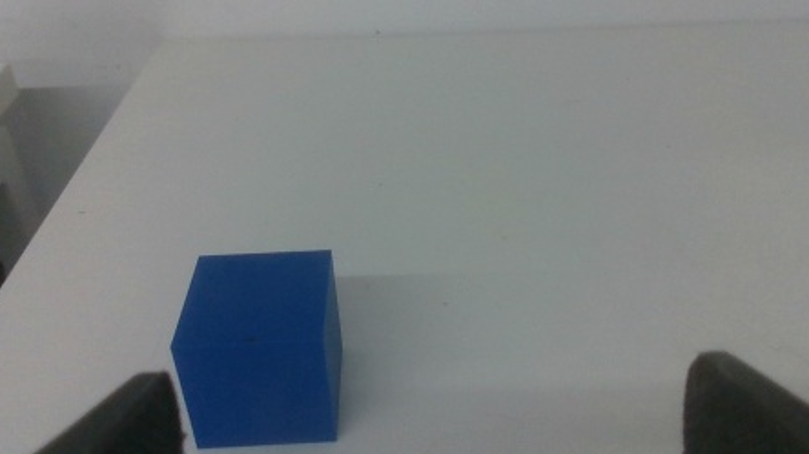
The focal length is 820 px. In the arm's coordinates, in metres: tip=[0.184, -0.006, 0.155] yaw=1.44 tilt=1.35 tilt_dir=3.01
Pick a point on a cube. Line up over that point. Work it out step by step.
Cube: pixel (261, 347)
Where the gripper would land: below the image
Offset right in the image: about -0.054 m
Offset up in the image: about 0.117 m
Image right, in the arm's axes = (cos(yaw), sin(yaw)) = (cos(1.44), sin(1.44)) = (0.130, 0.991)
Image up, in the arm's axes = (-sin(yaw), cos(yaw)) = (-0.991, 0.130)
Move = offset right * image right + offset up * image up = -0.054 * (0.130, 0.991) + 0.117 * (-0.991, 0.130) = (-0.123, -0.038) m
Target = tip + move = (0.184, -0.006) + (-0.123, -0.038) = (0.061, -0.044) m
Length of the move = sqrt((-0.123)^2 + (-0.038)^2) = 0.129 m
Already lined up (within 0.02 m)? 0.129 >= 0.02, so no
